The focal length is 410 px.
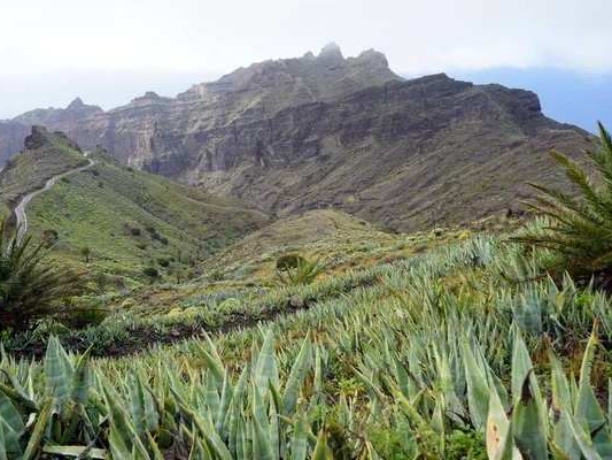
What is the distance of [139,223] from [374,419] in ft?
197

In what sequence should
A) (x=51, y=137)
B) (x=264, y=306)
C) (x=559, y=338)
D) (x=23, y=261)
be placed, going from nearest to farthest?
(x=559, y=338) → (x=23, y=261) → (x=264, y=306) → (x=51, y=137)

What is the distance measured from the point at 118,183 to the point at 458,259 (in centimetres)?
7155

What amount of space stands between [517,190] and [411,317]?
58.1m

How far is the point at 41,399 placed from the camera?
2.10 m

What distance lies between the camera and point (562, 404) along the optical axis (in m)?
1.27

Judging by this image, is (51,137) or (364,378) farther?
(51,137)

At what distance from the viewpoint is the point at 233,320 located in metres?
8.05

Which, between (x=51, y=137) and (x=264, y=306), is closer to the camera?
(x=264, y=306)

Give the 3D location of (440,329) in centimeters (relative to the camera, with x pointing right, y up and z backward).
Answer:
(89, -66, -276)

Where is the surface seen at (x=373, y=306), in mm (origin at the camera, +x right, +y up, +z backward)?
(824, -933, -5054)

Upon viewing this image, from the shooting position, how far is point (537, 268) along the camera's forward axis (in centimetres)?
437

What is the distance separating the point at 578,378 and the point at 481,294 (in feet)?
4.84

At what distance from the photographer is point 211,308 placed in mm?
8803

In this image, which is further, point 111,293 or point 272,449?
point 111,293

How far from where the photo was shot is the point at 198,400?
1997 mm

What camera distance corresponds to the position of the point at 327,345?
3.73 m

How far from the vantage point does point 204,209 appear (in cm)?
7809

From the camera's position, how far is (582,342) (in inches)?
106

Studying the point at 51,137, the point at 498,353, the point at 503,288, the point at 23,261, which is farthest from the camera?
the point at 51,137

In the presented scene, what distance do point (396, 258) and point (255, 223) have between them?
62114mm

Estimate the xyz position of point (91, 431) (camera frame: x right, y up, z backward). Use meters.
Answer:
(-0.97, -0.91, -1.83)

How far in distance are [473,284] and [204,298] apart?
871 centimetres
